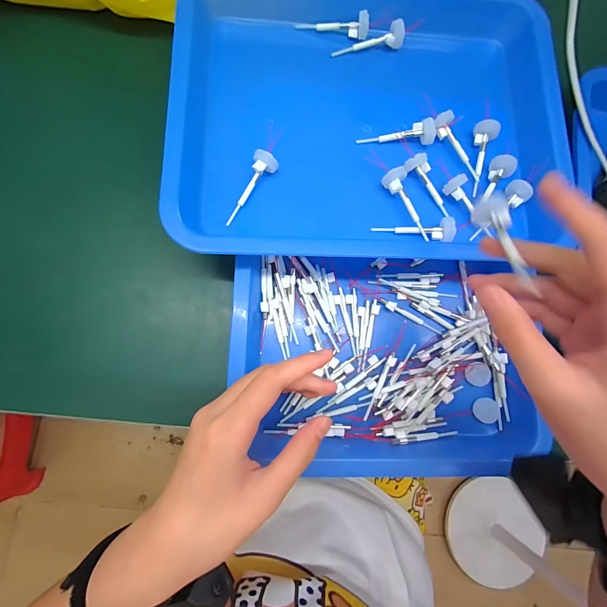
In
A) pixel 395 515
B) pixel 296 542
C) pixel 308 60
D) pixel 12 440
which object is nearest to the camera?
pixel 308 60

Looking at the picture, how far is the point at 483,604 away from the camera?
955mm

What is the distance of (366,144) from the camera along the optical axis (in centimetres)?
28.2

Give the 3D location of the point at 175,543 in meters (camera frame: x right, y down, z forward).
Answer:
(-0.068, 0.127, 0.168)

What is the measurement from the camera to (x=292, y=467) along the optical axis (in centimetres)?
18.5

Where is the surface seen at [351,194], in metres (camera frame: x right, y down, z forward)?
(0.042, -0.095, 0.276)

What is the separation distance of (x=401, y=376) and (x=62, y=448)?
44.74 inches

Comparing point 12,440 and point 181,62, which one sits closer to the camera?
point 181,62

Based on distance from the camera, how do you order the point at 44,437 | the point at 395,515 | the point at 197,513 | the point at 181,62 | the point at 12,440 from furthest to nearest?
the point at 44,437, the point at 12,440, the point at 395,515, the point at 181,62, the point at 197,513

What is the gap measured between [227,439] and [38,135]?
0.432 metres

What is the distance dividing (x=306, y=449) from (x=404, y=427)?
0.383 ft

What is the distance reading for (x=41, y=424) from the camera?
929 millimetres

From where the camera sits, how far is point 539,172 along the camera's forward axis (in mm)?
272

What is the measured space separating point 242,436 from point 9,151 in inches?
16.84

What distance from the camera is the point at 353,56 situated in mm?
300

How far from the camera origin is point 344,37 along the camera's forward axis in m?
0.299

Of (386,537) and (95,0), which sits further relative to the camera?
(386,537)

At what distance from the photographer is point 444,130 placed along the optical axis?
0.922 feet

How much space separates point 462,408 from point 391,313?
104 millimetres

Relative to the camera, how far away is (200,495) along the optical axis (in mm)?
167

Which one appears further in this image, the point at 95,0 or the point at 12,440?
the point at 12,440

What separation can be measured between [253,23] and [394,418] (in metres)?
0.374

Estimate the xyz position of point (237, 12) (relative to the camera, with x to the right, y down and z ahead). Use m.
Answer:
(-0.059, -0.258, 0.280)
